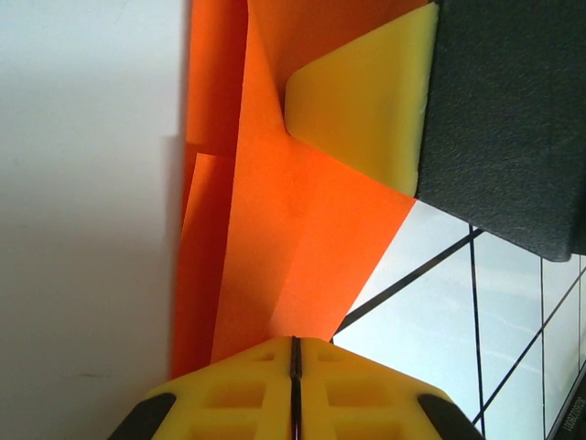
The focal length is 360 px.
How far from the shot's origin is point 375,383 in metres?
0.070

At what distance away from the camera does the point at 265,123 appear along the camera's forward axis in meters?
0.090

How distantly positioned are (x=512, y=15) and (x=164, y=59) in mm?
66

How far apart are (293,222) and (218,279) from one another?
26 mm

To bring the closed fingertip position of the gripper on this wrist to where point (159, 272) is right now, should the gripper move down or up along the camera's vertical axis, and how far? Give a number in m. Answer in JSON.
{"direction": "up", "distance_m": 0.023}

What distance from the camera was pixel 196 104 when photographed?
80mm

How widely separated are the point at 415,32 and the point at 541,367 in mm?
289

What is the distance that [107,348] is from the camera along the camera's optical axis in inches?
2.84

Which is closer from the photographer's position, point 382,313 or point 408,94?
point 408,94

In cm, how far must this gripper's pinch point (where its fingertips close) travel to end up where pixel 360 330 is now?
3.7

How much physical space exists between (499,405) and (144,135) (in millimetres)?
241

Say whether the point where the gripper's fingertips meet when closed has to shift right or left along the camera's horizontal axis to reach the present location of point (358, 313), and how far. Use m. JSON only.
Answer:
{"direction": "right", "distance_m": 0.021}

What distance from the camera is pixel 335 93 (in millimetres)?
79

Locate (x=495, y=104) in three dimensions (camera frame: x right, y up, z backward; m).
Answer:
(0.037, 0.021, -0.065)

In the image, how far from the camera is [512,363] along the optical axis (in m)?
0.221

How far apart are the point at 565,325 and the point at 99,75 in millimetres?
365

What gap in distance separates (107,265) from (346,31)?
0.092 m

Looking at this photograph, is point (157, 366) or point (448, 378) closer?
point (157, 366)

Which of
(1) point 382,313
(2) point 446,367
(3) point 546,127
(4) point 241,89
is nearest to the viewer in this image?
(3) point 546,127

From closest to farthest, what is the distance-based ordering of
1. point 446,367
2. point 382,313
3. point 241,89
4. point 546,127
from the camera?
point 546,127 → point 241,89 → point 382,313 → point 446,367

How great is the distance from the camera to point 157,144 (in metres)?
0.076

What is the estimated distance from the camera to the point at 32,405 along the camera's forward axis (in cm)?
6.5

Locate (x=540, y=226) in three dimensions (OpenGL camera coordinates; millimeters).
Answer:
(48, -1, -68)

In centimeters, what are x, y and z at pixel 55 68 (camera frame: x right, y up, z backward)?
(-4.2, 2.7, -6.3)

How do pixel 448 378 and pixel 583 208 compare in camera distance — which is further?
pixel 448 378

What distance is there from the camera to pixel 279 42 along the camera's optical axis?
92mm

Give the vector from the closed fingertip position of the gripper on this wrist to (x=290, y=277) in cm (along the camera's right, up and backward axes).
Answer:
(-0.2, 1.9, -0.7)
